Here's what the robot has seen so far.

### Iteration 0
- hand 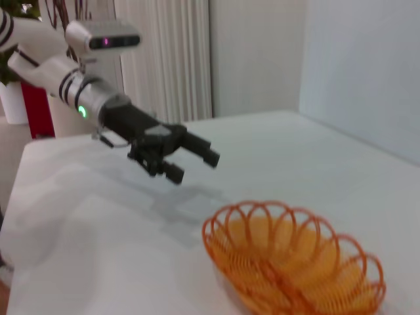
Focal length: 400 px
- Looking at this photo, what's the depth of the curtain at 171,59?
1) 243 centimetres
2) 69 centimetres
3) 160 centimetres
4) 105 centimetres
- 3
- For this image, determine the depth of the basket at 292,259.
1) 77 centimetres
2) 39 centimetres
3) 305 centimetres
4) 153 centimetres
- 2
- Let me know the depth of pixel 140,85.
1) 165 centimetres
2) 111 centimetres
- 1

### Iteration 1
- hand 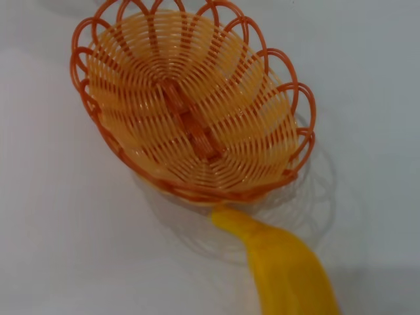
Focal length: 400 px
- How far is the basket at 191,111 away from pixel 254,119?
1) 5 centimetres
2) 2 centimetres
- 1

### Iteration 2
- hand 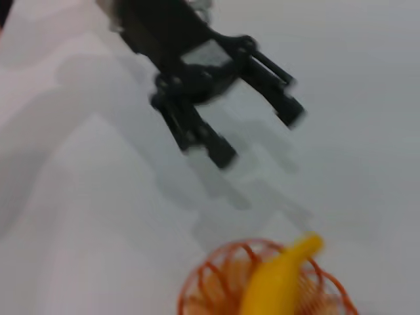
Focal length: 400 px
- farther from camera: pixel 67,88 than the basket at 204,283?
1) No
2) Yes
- 2

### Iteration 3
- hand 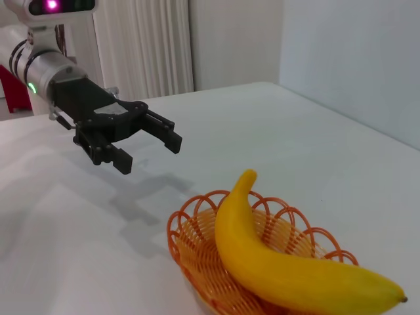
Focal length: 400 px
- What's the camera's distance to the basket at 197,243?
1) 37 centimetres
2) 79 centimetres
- 1
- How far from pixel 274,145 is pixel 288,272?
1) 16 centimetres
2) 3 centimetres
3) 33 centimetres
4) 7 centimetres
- 3
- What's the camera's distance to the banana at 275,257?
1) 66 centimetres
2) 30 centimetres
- 2
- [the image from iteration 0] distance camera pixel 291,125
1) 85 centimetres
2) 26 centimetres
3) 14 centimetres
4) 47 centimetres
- 1
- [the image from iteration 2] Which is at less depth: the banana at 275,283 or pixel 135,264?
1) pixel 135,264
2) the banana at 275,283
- 2
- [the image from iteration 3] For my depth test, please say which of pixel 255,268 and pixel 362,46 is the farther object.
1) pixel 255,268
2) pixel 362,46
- 2
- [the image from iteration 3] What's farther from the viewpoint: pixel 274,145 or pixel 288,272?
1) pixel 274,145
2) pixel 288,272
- 1
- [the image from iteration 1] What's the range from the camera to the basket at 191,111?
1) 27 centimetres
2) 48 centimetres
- 1
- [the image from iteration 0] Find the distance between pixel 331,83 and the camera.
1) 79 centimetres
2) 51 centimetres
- 1
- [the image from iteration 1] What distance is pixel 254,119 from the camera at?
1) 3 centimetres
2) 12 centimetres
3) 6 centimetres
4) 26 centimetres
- 4
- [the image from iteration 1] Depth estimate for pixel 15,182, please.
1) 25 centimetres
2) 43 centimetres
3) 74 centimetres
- 1
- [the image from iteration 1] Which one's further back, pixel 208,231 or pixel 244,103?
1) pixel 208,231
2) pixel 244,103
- 2
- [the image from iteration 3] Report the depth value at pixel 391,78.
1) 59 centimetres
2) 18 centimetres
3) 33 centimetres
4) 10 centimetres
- 1
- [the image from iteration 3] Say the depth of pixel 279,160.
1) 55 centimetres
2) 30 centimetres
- 1
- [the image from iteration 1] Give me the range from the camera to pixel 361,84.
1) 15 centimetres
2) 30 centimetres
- 2
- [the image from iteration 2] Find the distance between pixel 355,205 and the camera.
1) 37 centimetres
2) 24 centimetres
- 1
